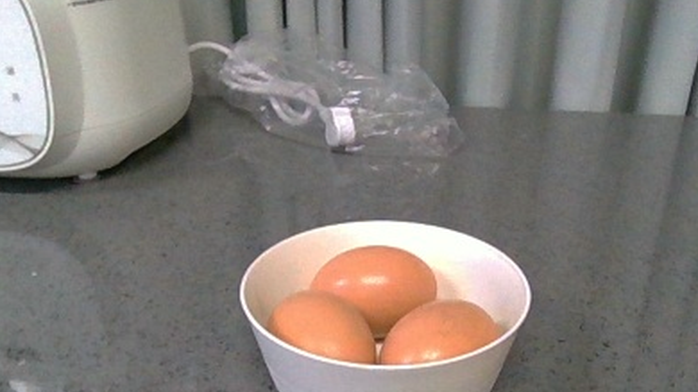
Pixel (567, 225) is 0 mm above the table.
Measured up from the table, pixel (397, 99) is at 41 mm.
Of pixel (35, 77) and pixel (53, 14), pixel (35, 77) is lower.
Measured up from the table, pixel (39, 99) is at 72 mm.
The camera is 193 mm above the table.
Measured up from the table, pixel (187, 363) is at 0 mm.
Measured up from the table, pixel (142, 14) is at 111 mm.
